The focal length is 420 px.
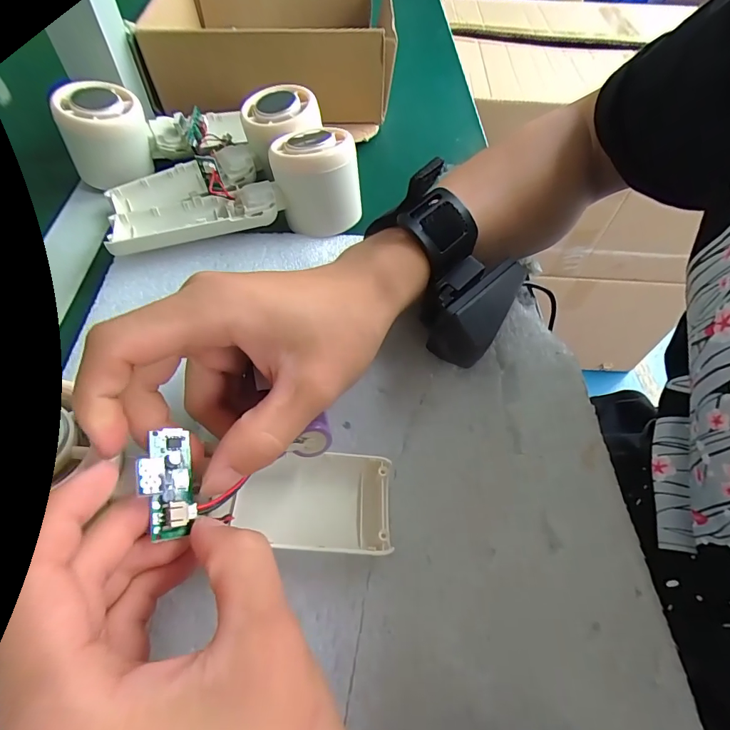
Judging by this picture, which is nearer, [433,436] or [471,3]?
[433,436]

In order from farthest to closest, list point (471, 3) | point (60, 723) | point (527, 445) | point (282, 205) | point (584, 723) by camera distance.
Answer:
point (471, 3) > point (282, 205) > point (527, 445) > point (584, 723) > point (60, 723)

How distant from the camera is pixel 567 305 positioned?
928 mm

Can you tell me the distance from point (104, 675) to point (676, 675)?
195 millimetres

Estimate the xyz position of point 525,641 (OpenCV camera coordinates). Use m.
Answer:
(0.063, 0.109, 0.166)

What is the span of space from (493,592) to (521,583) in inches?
0.50

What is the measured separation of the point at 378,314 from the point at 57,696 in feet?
0.50

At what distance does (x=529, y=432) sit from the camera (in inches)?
8.41

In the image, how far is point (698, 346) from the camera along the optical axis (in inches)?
8.51

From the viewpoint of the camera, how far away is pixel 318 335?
0.532ft

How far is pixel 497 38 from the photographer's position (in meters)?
0.71

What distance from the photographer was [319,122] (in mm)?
293

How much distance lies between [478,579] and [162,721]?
0.13 metres

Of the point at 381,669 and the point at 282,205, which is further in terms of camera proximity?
the point at 282,205

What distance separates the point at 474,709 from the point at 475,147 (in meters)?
0.43

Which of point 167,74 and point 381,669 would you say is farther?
point 167,74

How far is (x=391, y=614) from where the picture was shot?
0.17 metres

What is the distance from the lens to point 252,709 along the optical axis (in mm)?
100

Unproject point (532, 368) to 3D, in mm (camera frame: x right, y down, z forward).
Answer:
(93, 2, 235)

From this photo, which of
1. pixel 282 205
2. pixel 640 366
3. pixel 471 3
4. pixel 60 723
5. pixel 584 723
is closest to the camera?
pixel 60 723

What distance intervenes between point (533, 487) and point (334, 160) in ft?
0.71

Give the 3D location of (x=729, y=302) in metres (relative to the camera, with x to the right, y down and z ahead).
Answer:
(0.166, -0.028, 0.192)

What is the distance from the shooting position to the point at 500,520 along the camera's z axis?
0.19 metres
